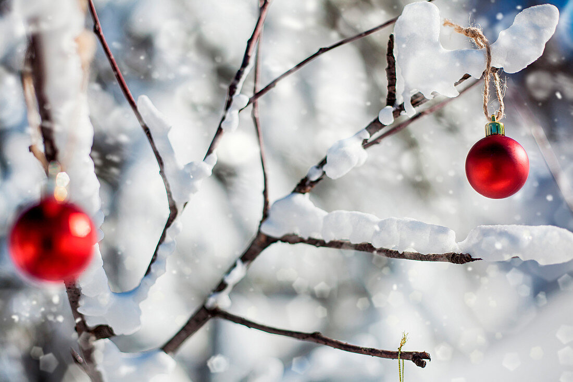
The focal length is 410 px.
Operator: What gripper opening do I need for the glossy red ball ornament at (52, 241)?
[1] 4 centimeters [2] 2 centimeters
Robot: 1
Operator: What does the twine hanging string at (488, 66) measure lengthwise?
[1] 5 centimeters [2] 10 centimeters
Robot: 1
Operator: Hey, which is nearer the camera, the twine hanging string at (488, 66) or the bare tree branch at (269, 241)?
[1] the twine hanging string [2] the bare tree branch
Robot: 1
